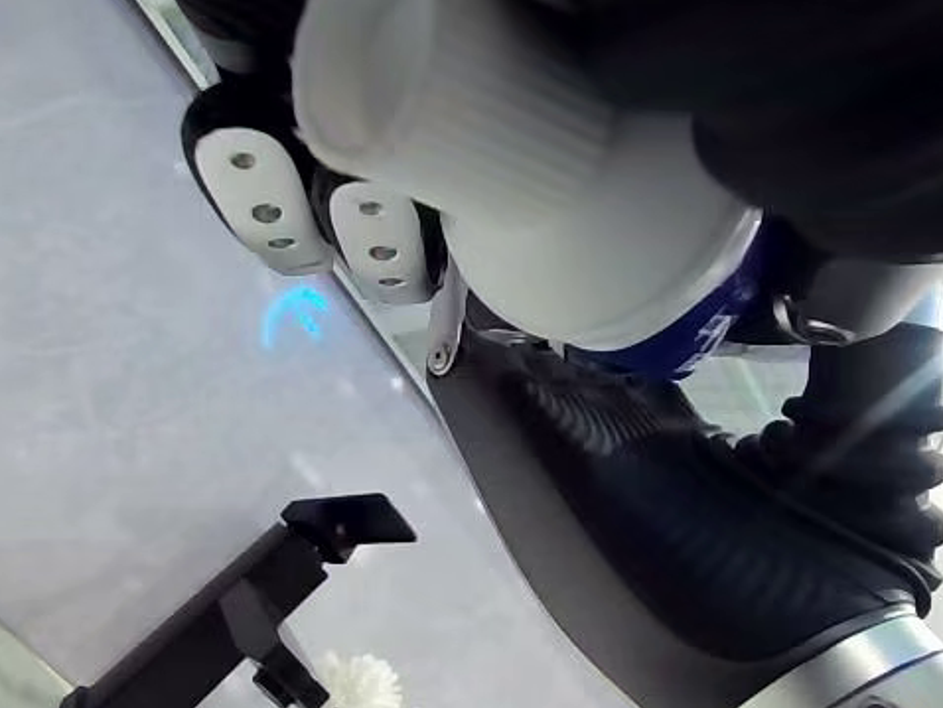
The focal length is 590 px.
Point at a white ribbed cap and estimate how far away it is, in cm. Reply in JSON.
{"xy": [431, 93], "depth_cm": 5.7}
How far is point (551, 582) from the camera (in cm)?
12.1
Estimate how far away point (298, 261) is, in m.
0.110
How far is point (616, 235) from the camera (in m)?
0.077
